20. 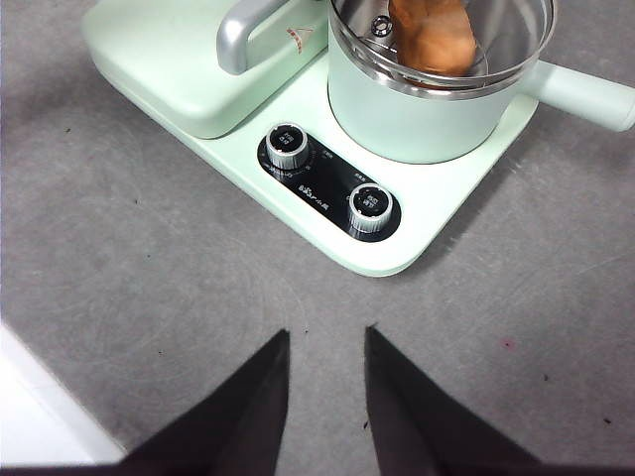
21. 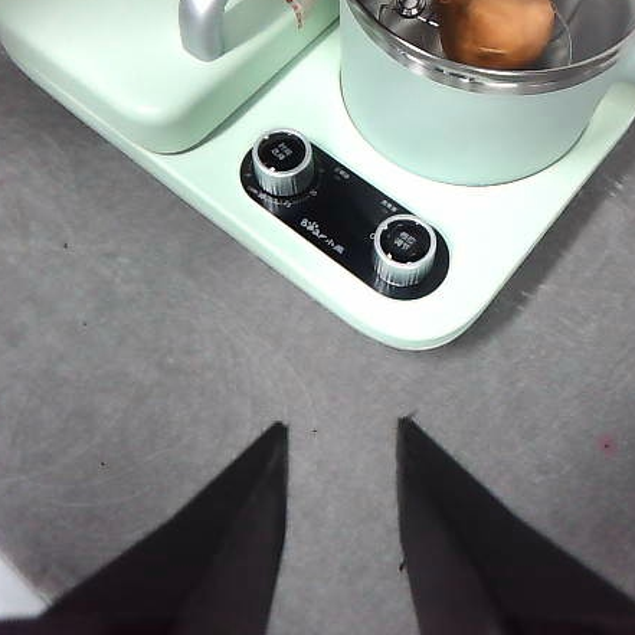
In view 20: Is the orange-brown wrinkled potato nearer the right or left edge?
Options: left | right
right
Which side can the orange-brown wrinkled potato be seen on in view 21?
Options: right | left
right
